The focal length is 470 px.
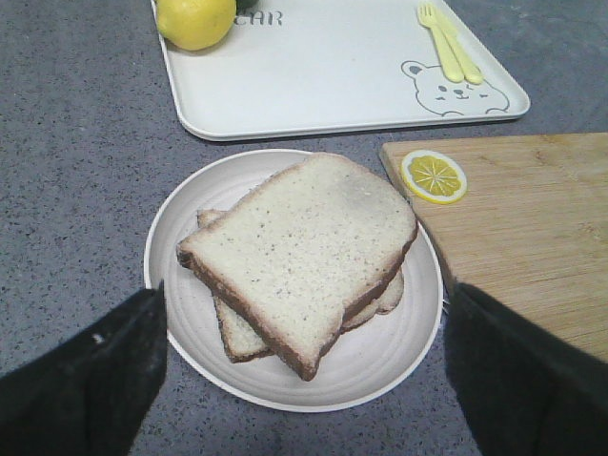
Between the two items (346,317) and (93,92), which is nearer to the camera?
(346,317)

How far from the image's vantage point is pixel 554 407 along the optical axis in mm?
72

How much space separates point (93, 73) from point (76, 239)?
17.5 centimetres

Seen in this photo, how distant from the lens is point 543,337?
8.8cm

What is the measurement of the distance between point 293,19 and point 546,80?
1.072 feet

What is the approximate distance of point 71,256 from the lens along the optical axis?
1.022 feet

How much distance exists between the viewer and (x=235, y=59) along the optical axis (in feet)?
1.537

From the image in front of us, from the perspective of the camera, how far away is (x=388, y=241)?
0.302m

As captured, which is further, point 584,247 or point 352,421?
point 584,247

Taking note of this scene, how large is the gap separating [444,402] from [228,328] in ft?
0.478

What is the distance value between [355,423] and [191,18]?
354 mm

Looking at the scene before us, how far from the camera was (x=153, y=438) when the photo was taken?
26.2cm

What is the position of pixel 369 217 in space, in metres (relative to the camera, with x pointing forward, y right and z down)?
(0.314, 0.044, -0.007)

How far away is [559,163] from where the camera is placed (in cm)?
47.1

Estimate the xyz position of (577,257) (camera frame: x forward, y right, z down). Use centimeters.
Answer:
(39.9, 23.0, 2.4)

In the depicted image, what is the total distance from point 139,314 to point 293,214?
211 mm

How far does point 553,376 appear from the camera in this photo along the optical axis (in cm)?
7.3

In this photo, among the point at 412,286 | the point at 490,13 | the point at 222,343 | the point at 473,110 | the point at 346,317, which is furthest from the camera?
the point at 490,13

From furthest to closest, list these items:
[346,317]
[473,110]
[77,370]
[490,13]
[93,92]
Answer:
[490,13] > [473,110] > [93,92] > [346,317] > [77,370]

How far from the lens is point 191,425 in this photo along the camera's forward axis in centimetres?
26.9

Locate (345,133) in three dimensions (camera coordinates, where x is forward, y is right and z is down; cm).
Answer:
(44.3, 3.9, -9.0)

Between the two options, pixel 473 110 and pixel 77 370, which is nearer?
pixel 77 370

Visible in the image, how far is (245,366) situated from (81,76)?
0.293 meters
